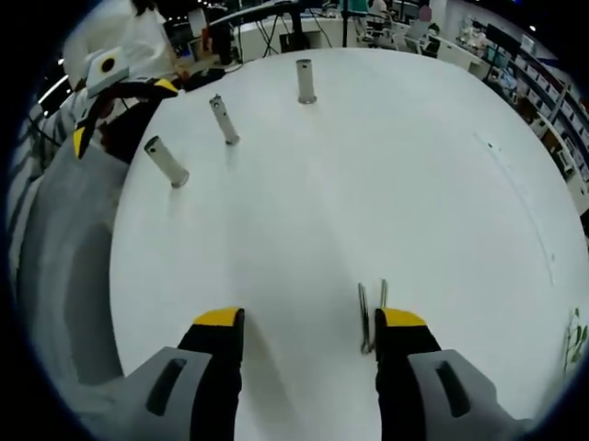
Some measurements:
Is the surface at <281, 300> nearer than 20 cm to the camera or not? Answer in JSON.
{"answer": true}

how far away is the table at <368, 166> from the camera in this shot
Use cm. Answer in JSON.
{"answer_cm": 17.6}

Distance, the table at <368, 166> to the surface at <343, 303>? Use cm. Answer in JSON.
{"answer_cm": 12.7}

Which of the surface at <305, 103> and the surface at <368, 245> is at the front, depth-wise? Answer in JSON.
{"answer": "surface at <368, 245>"}

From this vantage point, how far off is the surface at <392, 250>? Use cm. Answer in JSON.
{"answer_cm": 13.9}

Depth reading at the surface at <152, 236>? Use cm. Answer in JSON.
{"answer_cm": 16.3}

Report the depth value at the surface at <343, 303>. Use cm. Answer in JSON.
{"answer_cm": 12.7}

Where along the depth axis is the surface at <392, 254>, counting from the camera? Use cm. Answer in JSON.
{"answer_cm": 13.8}

